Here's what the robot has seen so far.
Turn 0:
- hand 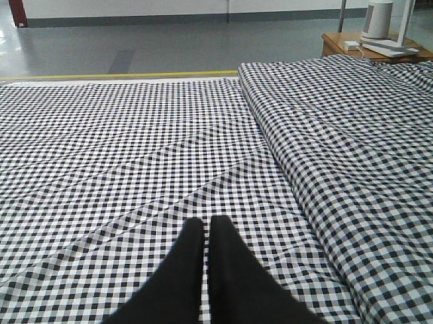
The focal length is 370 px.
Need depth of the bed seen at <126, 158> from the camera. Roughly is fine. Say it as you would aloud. Ninety-nine centimetres
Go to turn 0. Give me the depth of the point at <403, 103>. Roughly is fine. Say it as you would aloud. One hundred four centimetres
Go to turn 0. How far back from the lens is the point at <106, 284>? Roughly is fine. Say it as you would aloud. Sixty-four centimetres
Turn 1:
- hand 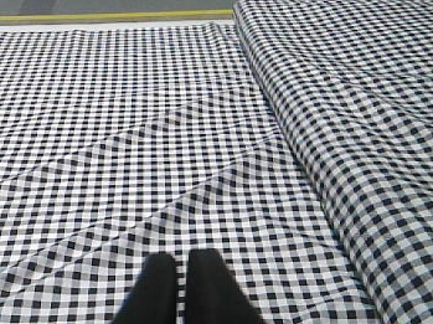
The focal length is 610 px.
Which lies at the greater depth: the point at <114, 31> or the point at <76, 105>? The point at <114, 31>
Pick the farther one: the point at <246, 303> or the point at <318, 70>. The point at <318, 70>
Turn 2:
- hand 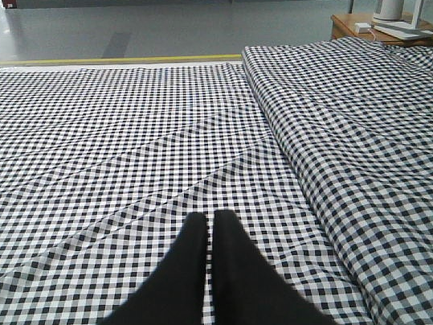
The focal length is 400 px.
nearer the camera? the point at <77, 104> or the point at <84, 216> The point at <84, 216>
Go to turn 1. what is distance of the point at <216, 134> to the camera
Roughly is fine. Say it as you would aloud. One hundred three centimetres
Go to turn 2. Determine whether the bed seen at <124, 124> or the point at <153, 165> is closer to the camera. The point at <153, 165>
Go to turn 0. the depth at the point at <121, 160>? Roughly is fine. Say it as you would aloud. Ninety-eight centimetres
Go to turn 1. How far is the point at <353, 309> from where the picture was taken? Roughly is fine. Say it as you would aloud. Seventy centimetres
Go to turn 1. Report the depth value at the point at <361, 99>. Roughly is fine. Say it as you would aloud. Ninety-six centimetres
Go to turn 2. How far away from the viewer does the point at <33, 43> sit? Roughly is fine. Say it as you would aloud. Three hundred fifty-three centimetres
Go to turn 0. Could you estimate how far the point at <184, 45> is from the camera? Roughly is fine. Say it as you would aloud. Three hundred eighty-five centimetres
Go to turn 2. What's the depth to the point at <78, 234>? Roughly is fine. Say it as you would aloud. Seventy-two centimetres
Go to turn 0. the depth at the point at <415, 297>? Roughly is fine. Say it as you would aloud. Fifty-two centimetres
